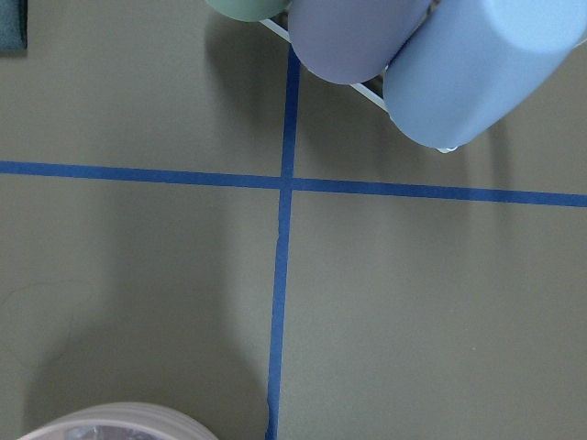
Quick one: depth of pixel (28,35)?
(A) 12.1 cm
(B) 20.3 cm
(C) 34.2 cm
C

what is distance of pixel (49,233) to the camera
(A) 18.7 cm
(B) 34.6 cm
B

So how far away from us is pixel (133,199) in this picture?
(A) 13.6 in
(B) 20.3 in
A

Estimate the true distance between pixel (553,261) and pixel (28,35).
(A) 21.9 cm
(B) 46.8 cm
B

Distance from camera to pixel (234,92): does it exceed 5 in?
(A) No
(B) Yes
B

